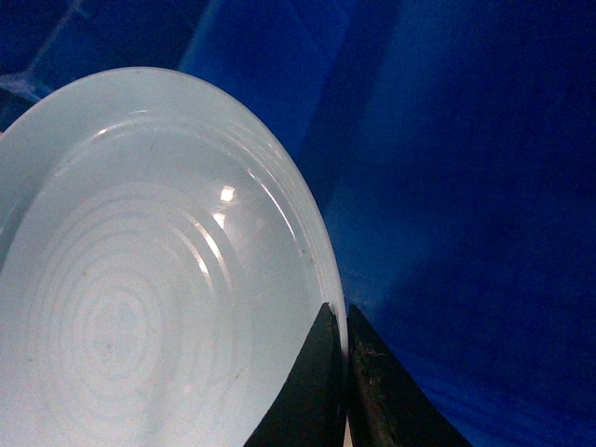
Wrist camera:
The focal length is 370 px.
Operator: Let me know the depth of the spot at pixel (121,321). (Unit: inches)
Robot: It's roughly 5.2 in from the lens.
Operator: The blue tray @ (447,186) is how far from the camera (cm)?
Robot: Approximately 34.7 cm.
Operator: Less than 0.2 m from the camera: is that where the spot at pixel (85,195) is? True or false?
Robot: true
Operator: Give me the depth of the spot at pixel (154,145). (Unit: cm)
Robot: Around 13.5 cm.
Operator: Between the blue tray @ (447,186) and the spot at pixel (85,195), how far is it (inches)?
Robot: About 11.8 in apart.
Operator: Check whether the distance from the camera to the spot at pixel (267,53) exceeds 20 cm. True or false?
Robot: true
